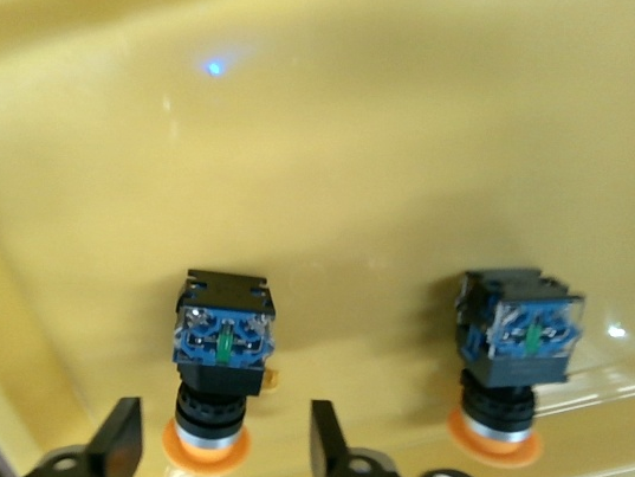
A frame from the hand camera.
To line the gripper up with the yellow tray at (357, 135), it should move 1.8 inches to the right and 4.0 inches up.
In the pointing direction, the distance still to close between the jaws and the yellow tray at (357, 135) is 0.6 inches.
